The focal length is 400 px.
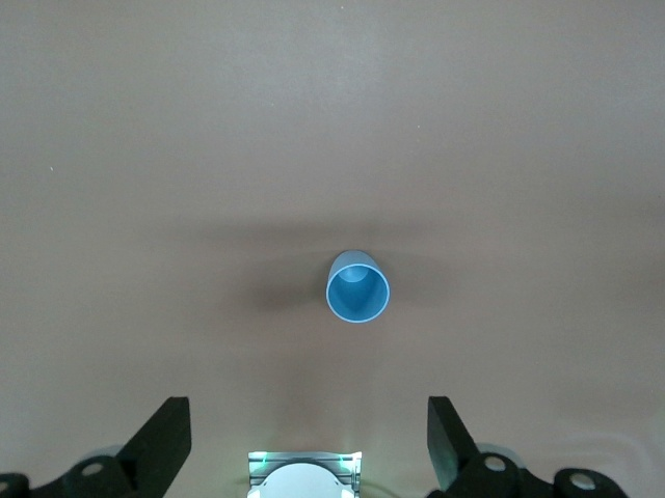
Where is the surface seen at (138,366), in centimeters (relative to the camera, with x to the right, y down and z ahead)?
(-31.5, 18.1, 63.9)

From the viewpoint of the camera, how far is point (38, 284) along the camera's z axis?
58.9cm

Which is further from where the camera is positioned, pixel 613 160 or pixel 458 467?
pixel 613 160

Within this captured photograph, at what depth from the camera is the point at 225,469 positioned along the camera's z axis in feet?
2.336

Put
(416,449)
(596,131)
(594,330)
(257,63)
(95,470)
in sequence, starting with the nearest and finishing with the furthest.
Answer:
1. (95,470)
2. (257,63)
3. (596,131)
4. (594,330)
5. (416,449)

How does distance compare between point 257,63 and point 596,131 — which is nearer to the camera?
point 257,63

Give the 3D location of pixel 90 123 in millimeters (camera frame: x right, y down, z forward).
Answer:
(-321, -170, 523)

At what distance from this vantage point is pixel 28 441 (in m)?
0.676

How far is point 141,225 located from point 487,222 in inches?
19.54

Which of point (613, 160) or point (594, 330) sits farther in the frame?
point (594, 330)

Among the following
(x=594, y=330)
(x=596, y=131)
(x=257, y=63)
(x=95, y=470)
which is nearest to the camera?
(x=95, y=470)

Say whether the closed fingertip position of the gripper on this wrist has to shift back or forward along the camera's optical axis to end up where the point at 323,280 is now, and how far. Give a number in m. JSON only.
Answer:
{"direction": "forward", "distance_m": 0.441}

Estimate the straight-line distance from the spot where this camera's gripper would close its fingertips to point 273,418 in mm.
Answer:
569

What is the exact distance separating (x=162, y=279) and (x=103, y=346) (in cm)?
15.4

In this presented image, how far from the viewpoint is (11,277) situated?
584 millimetres

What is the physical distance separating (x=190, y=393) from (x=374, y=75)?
1.843 ft

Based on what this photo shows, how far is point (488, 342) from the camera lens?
2.127ft

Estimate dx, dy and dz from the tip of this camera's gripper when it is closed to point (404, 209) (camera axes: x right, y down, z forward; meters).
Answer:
(0.109, -0.126, 0.410)

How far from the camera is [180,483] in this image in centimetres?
71.9

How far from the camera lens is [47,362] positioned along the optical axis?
63.1 cm

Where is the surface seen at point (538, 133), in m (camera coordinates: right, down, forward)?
(0.278, -0.165, 0.548)

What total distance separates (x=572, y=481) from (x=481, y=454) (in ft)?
0.070

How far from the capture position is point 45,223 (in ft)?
1.841

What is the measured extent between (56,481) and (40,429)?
2.438ft

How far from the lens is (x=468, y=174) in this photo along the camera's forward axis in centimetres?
56.2

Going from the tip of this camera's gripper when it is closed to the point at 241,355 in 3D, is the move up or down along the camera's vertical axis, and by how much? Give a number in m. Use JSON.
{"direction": "down", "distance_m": 0.100}

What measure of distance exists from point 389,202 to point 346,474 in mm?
501
